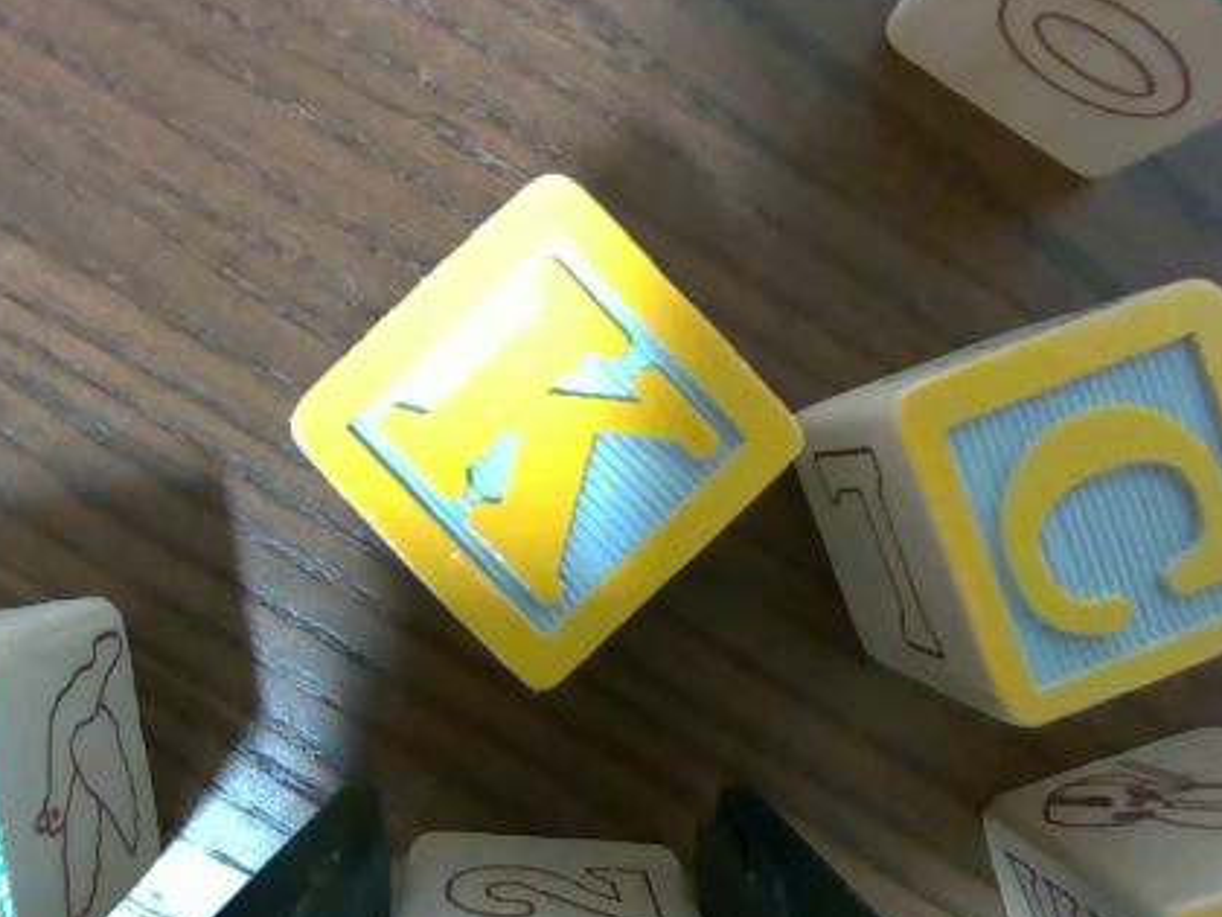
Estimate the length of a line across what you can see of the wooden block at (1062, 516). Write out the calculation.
Physical size: about 3.0 cm
Endpoints: (997, 337), (1125, 687)
Size in the image = sqrt((1125 - 997)^2 + (687 - 337)^2) = 373 px
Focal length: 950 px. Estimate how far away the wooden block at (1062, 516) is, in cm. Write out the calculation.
Distance from the camera = focal length * physical size / size in the image = 950 * 3.0 / 373 = 7.6 cm
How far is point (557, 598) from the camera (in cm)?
7.4
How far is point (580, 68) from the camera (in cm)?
10.4
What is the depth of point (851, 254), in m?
0.105
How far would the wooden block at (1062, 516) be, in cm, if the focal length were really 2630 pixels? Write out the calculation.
Distance from the camera = focal length * physical size / size in the image = 2630 * 3.0 / 373 = 21.2 cm
